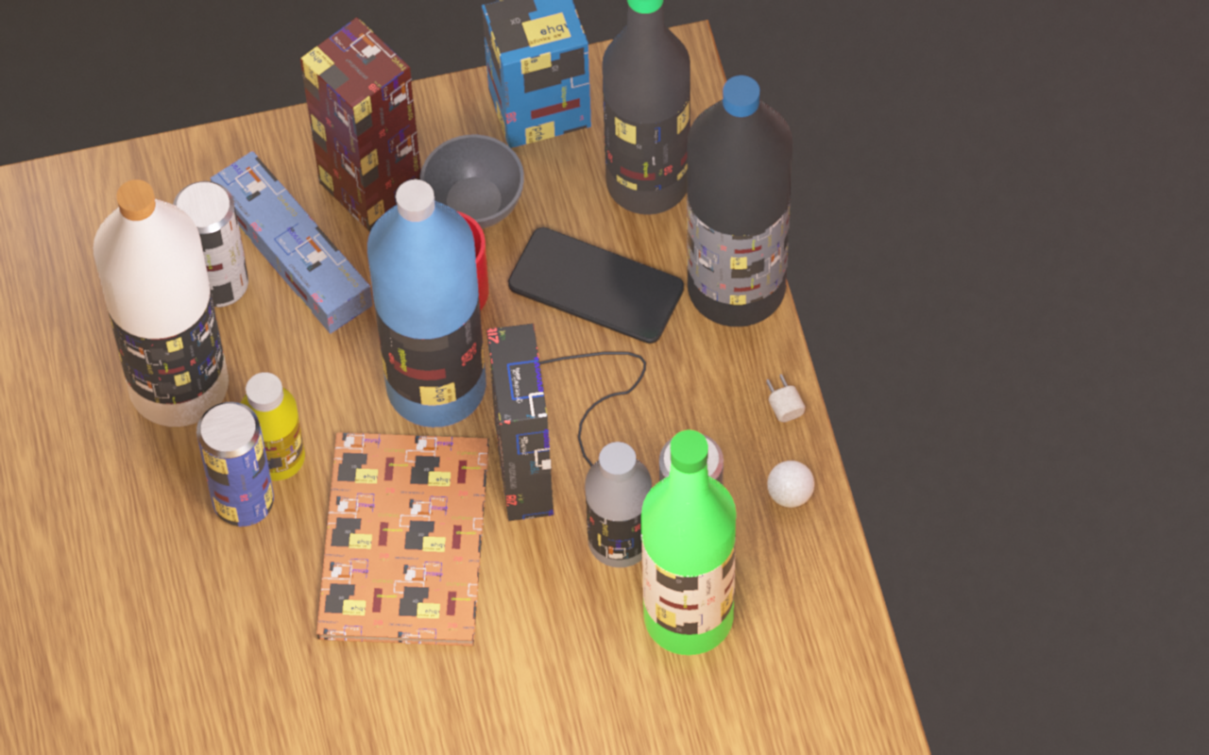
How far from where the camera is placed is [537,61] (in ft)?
11.30

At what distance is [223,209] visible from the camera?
132.62 inches

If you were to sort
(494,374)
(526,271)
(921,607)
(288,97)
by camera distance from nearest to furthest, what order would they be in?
(494,374), (526,271), (921,607), (288,97)

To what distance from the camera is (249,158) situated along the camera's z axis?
3.51 metres

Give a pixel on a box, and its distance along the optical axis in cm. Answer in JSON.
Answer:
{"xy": [361, 121], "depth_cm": 336.0}

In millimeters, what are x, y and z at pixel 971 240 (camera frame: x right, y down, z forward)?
(423, -158, 4524)

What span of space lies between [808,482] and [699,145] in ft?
1.02

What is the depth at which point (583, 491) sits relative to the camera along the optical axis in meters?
3.38

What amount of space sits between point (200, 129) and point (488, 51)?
27.9 cm

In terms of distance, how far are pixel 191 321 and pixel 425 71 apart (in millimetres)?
1410

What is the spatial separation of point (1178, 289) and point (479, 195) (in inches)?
48.57

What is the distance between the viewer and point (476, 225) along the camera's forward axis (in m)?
3.42

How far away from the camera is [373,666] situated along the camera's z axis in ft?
10.84

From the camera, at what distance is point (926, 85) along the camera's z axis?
462.9 centimetres

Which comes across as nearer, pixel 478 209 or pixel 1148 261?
pixel 478 209

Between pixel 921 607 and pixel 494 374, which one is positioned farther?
pixel 921 607

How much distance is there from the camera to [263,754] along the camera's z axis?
10.715 feet

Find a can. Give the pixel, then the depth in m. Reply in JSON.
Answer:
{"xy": [235, 463], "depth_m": 3.266}

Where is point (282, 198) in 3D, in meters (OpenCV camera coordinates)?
(-0.286, -0.159, 3.489)
